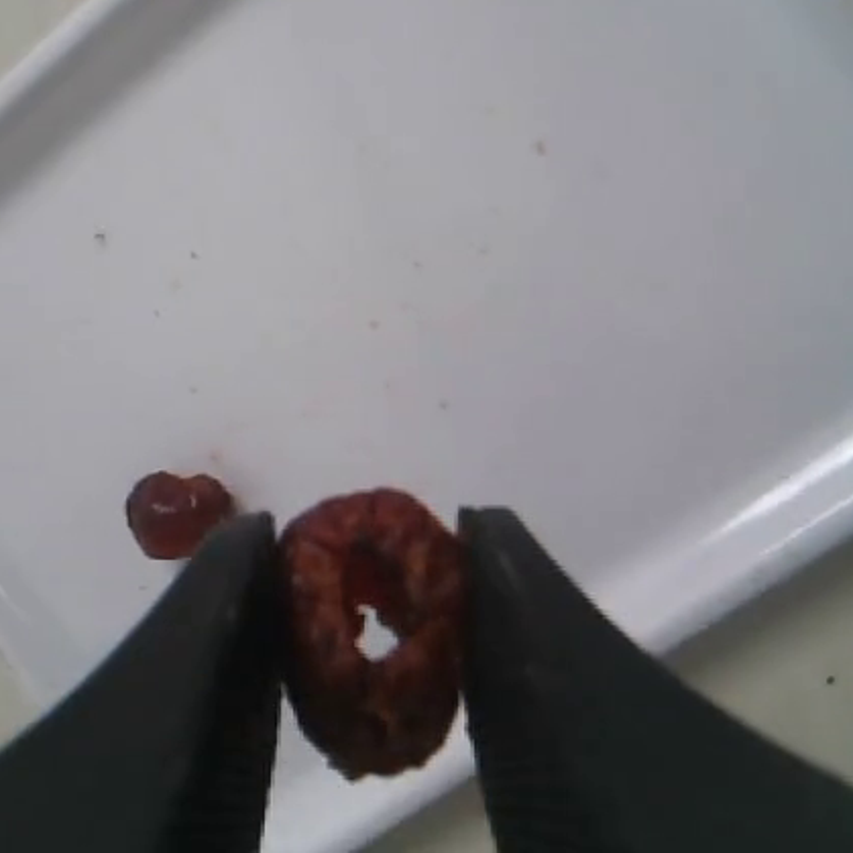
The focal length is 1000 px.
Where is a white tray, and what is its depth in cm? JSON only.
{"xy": [569, 200], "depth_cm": 22.2}
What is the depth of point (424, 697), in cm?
10.3
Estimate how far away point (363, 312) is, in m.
0.233
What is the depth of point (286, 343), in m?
0.238
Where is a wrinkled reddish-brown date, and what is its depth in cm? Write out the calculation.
Position in the image: (369, 548)
Endpoints: (287, 637), (460, 630)
Span in the image = sqrt((460 - 287)^2 + (637 - 630)^2) = 173 px
True span: about 1.8 cm
Depth = focal length * true span / span in the image = 1000 * 1.8 / 173 = 10.4 cm
